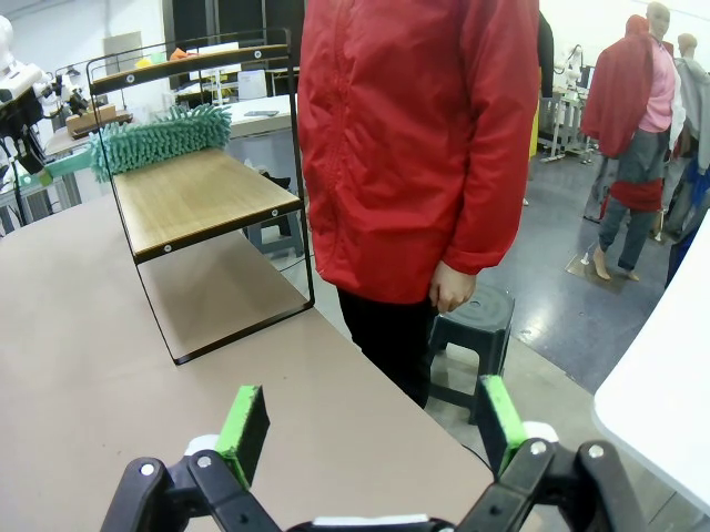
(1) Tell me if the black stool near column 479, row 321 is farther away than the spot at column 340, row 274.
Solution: Yes
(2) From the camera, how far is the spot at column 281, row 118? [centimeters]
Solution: That's 177.6 cm.
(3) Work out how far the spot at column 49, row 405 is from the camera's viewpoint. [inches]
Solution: I'd say 15.3 in.
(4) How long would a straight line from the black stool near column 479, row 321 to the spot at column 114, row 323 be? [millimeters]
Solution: Roughly 1031 mm in a straight line.
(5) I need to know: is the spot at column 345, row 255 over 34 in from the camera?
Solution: No
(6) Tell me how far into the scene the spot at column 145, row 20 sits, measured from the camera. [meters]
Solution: Somewhere near 4.652 m.
